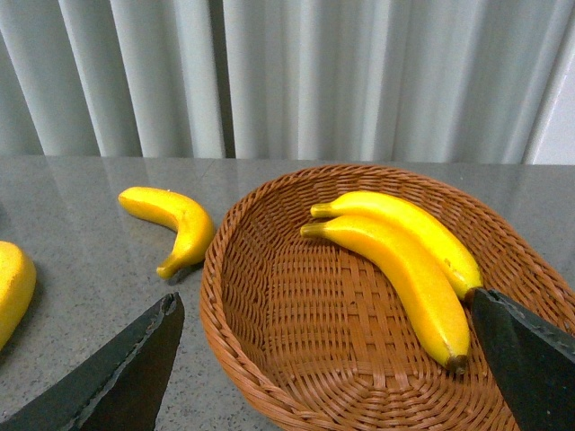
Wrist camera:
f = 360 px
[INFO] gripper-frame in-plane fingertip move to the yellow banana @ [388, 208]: right: 3.8 inches and down: 4.3 inches
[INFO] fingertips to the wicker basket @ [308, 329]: 7.5 inches
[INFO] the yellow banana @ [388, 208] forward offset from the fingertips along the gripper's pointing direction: 10.1 inches
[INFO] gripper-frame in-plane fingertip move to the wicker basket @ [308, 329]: right: 0.3 inches and down: 5.7 inches
